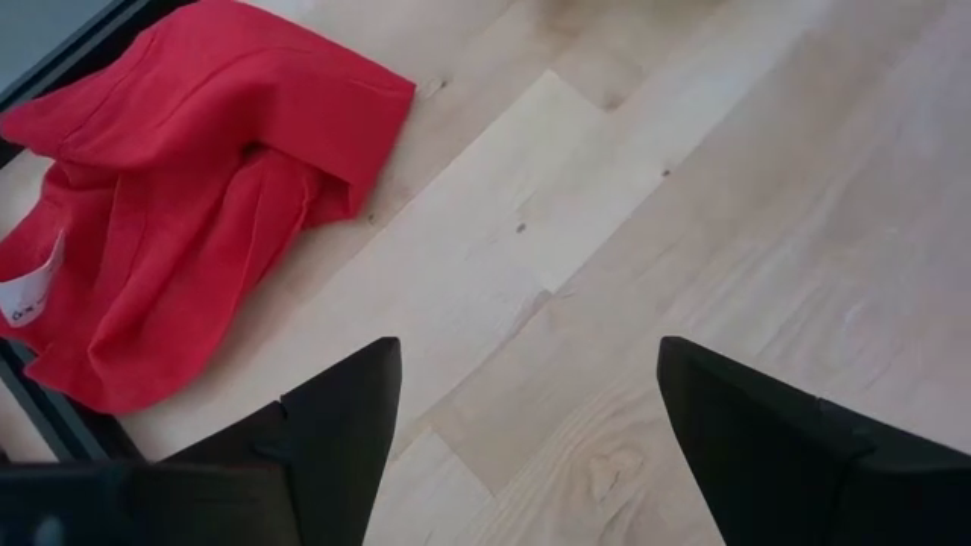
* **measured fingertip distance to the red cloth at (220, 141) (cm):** 22
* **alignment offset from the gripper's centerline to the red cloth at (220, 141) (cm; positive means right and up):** (-15, 4)
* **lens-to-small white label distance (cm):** 25
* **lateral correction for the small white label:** left
